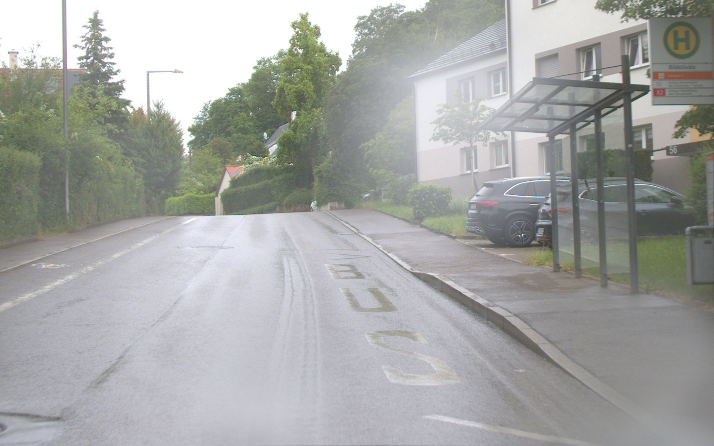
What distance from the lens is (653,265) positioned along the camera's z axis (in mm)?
18819

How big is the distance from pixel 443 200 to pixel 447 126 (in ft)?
35.5

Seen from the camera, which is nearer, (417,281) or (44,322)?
(44,322)

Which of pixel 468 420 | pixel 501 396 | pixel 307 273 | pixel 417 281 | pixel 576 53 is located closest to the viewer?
pixel 468 420

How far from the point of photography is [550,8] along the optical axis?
41443 mm

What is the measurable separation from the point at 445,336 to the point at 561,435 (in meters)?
5.57

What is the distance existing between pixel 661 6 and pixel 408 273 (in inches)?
412

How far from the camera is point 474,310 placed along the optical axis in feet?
54.0

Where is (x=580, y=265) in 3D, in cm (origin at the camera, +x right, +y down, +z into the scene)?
(371, 76, 2094)

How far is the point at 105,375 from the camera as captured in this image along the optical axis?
10.8 meters

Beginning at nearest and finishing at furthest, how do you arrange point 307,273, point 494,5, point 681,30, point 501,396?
point 501,396, point 681,30, point 307,273, point 494,5

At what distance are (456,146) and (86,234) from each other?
2032cm

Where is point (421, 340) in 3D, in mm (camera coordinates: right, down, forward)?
(685, 1250, 13123)

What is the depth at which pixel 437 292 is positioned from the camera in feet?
62.0

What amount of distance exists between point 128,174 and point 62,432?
44271 millimetres

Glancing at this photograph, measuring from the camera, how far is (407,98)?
6604 cm

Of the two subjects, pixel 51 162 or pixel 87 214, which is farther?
pixel 87 214

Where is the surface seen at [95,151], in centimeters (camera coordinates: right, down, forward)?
(-839, -215, 4126)

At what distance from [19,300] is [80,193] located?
23877 mm

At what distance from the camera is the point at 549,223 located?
25.4 meters

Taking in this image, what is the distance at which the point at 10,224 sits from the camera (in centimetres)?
3049

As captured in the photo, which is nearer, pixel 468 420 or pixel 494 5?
pixel 468 420

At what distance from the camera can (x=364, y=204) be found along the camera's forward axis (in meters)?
73.4
